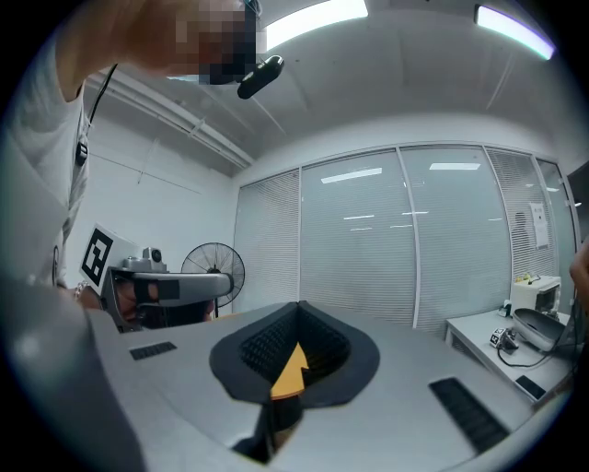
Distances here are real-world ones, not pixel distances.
Give me the direct distance from point <415, 221> to point <371, 267>. -> That's roughly 0.56 m.
Which sits further from the lens, point <177, 229> or point <398, 131>? -> Point <177, 229>.
Compared with point <415, 221>, is point <248, 299> farther from the camera? -> yes
I'm trying to figure out if point <232, 258> or point <371, 267> is closer to the camera. Which? -> Going with point <371, 267>.
camera to point <246, 260> distance pls -> 1.78 m from the camera.
